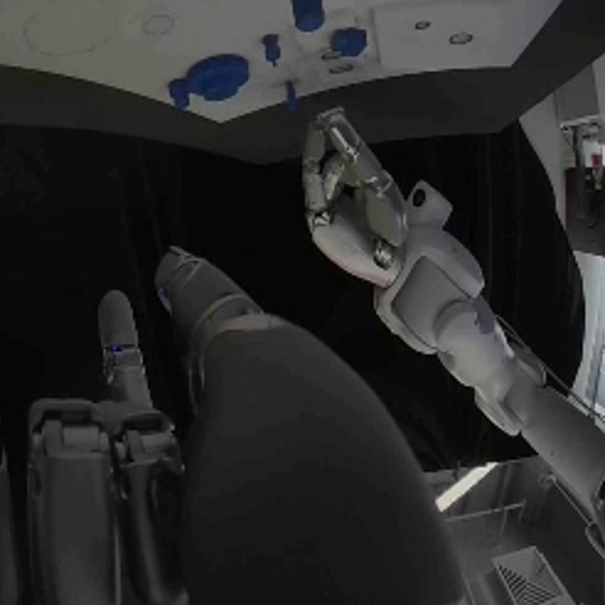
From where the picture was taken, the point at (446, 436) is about 1307 millimetres away.
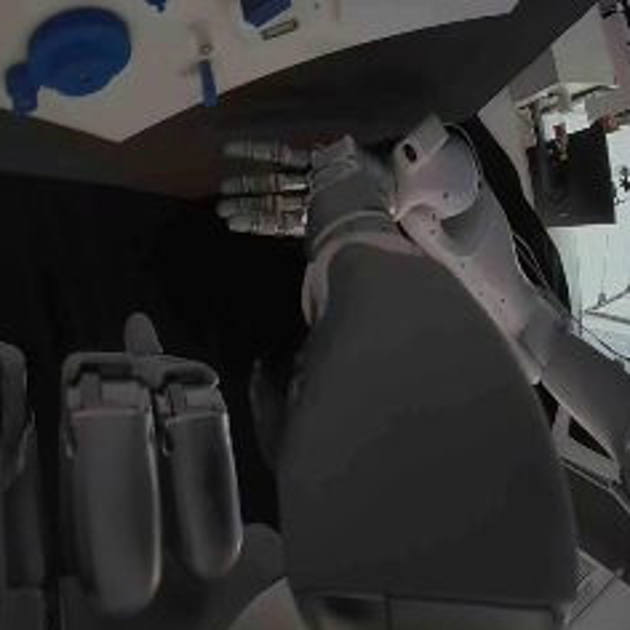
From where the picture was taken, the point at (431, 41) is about 302 millimetres away.
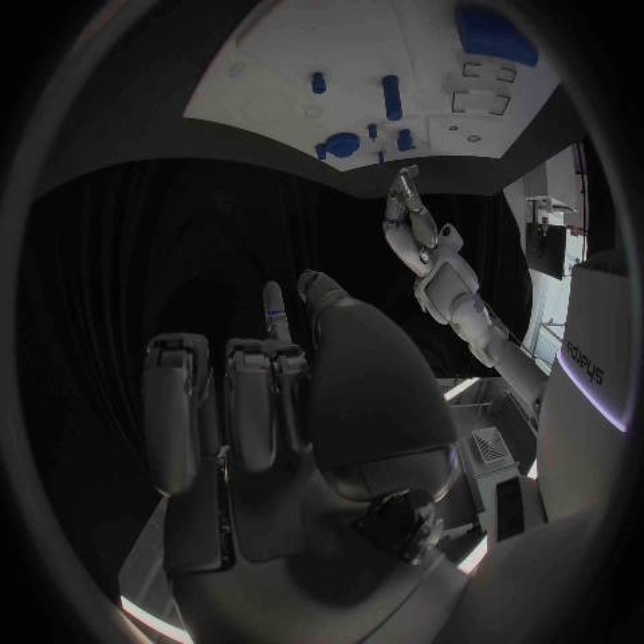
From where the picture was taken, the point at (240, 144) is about 227 millimetres away.
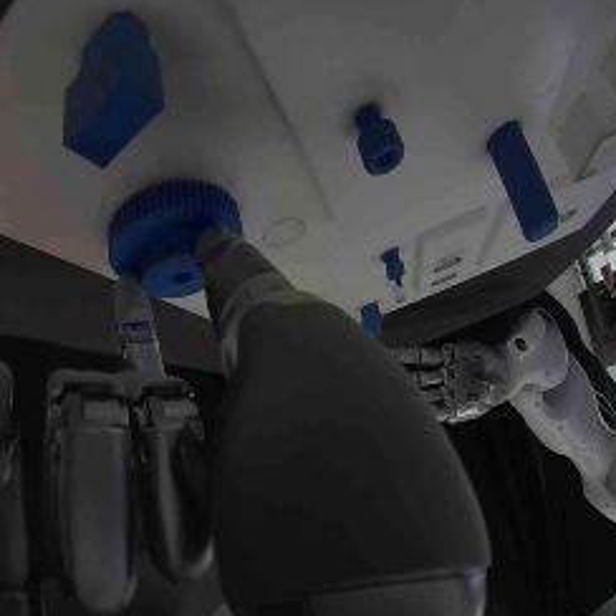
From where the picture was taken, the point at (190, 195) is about 117 millimetres away.
